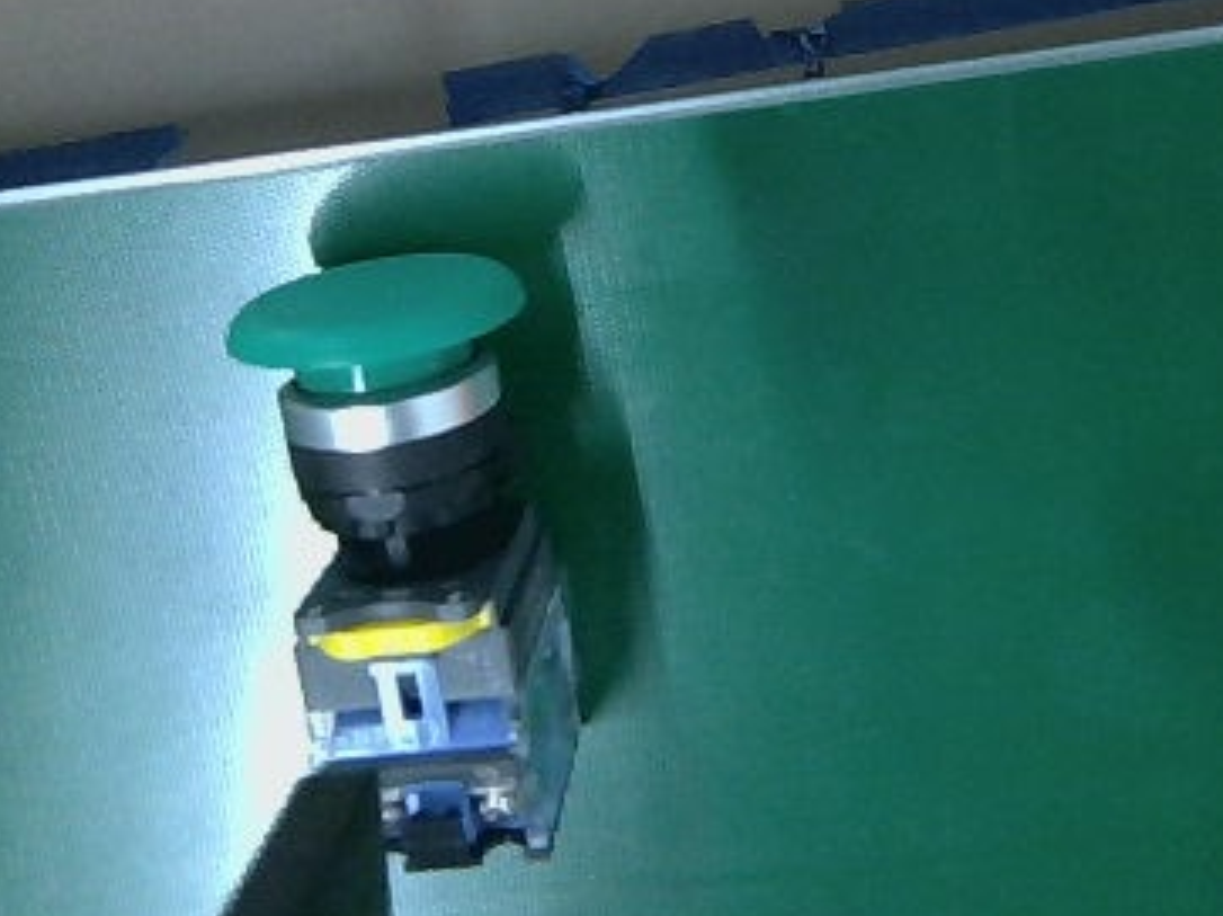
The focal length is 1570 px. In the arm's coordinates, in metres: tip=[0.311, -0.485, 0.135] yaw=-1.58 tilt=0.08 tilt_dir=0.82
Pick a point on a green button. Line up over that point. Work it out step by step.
Green button: pixel (386, 322)
Going straight down, the gripper lands at: (847, 595)
Gap right in the image ≈ -0.059 m
Gap up in the image ≈ 0.044 m
Image right, in the arm's axes = (cos(yaw), sin(yaw)) = (cos(-1.58), sin(-1.58)) = (-0.009, -1.000)
Image up, in the arm's axes = (-sin(yaw), cos(yaw)) = (1.000, -0.009)
Move = gap right * image right + gap up * image up = -0.059 * (-0.009, -1.000) + 0.044 * (1.000, -0.009) = (0.045, 0.059) m
Goal = tip + move = (0.311, -0.485) + (0.045, 0.059) = (0.356, -0.426) m
Length of the move = sqrt(0.045^2 + 0.059^2) = 0.074 m
Lined up already (within 0.02 m)? 0.074 >= 0.02, so no
